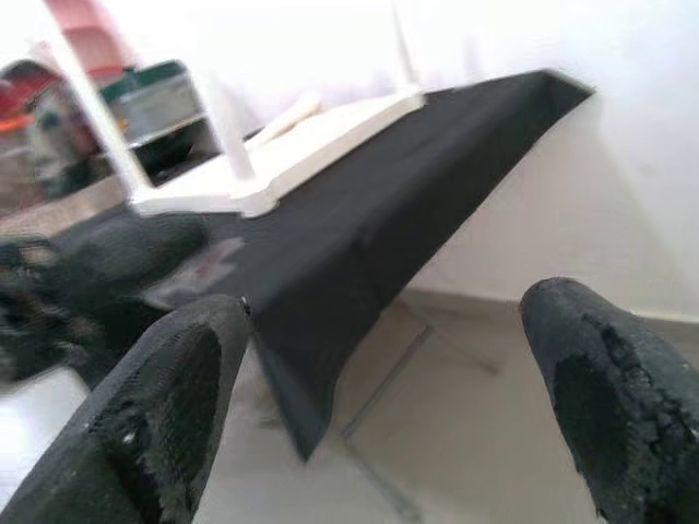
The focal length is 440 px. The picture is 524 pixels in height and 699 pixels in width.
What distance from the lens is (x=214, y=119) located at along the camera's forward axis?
58.8 centimetres

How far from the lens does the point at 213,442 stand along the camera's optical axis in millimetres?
79

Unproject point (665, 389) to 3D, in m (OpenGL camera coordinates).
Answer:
(0.043, -0.018, -0.061)

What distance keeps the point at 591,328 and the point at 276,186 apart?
601 millimetres

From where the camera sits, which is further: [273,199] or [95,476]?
[273,199]

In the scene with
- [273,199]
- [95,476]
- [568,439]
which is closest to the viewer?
[95,476]

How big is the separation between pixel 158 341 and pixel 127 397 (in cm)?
1.2

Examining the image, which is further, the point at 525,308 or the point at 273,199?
the point at 273,199

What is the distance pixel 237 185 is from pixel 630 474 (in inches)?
25.02

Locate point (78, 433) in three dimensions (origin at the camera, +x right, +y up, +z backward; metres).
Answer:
(-0.037, -0.024, -0.060)

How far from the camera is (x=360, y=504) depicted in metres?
0.87

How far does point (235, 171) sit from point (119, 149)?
0.33 m

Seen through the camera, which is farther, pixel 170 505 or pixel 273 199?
pixel 273 199

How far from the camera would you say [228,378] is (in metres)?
0.09

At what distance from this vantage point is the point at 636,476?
62 millimetres

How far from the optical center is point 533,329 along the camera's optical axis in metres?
0.10

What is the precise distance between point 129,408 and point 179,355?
1.1cm

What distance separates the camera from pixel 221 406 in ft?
0.27

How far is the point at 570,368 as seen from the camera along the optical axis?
0.08m

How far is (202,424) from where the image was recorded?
7.4cm

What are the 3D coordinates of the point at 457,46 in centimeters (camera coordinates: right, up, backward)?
(21.4, 41.9, -88.0)

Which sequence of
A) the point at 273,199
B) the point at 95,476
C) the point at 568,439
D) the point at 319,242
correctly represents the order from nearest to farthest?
the point at 95,476 < the point at 568,439 < the point at 319,242 < the point at 273,199
